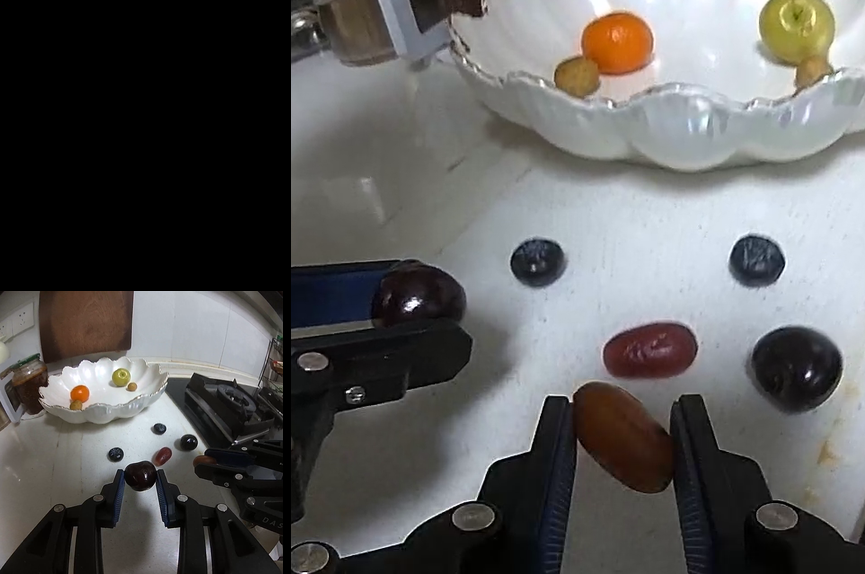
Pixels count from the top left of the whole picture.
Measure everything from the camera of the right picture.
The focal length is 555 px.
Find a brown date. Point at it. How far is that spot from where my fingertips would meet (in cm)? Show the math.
Where the fingertips would meet: pixel (628, 414), depth ≈ 12.9 cm
Brown date: pixel (624, 437), depth ≈ 11.1 cm
Ahead = object depth - fingertip depth = 11.1 - 12.9 = -1.8 cm
Right of the fingertips ≈ -0.1 cm
Down from the fingertips ≈ 0.0 cm
Straight-line distance = √(ahead² + right² + down²) = √((-1.8)² + (-0.1)² + 0.0²) = 1.8 cm
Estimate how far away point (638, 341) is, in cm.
18.4
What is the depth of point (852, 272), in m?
0.21
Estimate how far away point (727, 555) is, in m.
0.07
